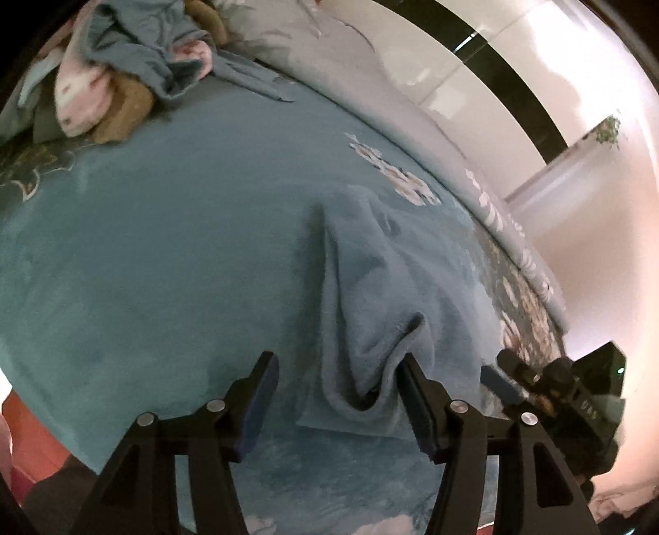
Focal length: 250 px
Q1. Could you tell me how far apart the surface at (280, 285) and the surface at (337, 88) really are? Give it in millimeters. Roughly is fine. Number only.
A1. 556

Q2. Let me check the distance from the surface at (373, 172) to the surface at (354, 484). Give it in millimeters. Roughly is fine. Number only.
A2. 431

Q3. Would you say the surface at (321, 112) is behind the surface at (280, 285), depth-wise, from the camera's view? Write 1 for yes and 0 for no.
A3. 1

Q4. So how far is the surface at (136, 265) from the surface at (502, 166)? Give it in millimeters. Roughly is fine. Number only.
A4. 2192

